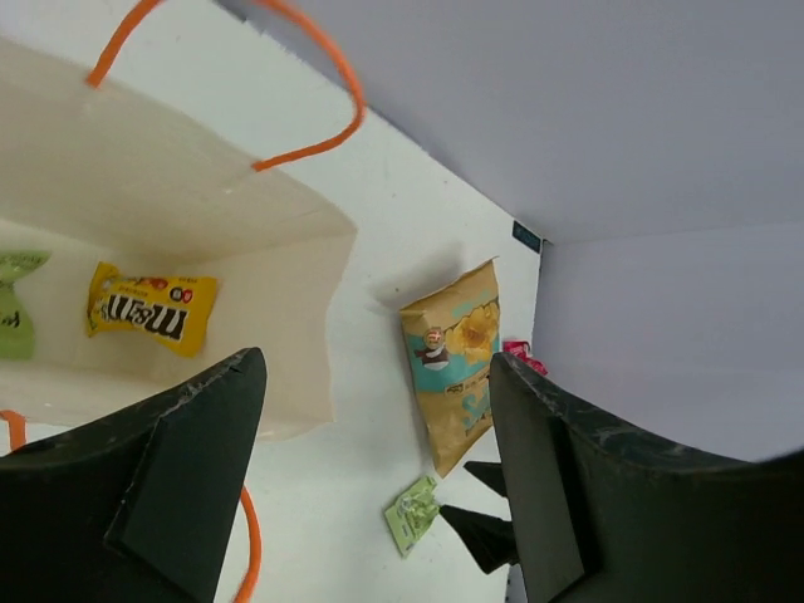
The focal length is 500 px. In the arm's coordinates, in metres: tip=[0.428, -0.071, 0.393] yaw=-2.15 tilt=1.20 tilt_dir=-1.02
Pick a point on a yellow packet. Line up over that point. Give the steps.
Yellow packet: pixel (151, 307)
Where the gripper would land: (54, 361)
Gap right in the image ≈ 0.053 m
Gap up in the image ≈ 0.044 m
Image right, in the arm's axes = (cos(yaw), sin(yaw)) = (cos(-2.15), sin(-2.15)) = (-0.547, -0.837)
Image up, in the arm's axes = (-sin(yaw), cos(yaw)) = (0.837, -0.547)
Move = gap right * image right + gap up * image up = 0.053 * (-0.547, -0.837) + 0.044 * (0.837, -0.547) = (0.008, -0.068) m
Goal = tip + move = (0.428, -0.071) + (0.008, -0.068) = (0.436, -0.139) m
Distance to move = sqrt(0.008^2 + (-0.068)^2) = 0.068 m
Lined up before moving (within 0.02 m)? 0.068 >= 0.02, so no
